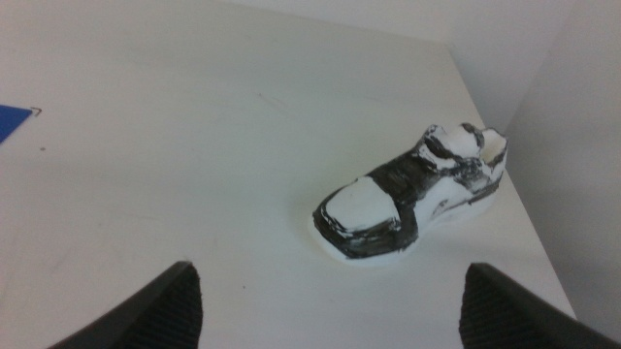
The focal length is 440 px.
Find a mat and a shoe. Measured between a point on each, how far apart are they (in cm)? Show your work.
Mat: at (15, 119), depth ≈ 34.4 cm
Shoe: at (412, 195), depth ≈ 27.9 cm
Offset in the image plane ≈ 30.1 cm
Depth offset = 34.4 - 27.9 = 6.5 cm
Straight-line distance = √(offset in the image plane² + depth offset²) = √(30.1² + 6.5²) = 30.8 cm
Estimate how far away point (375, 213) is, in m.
0.271
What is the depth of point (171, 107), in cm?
39.5
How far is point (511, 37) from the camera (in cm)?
61.9
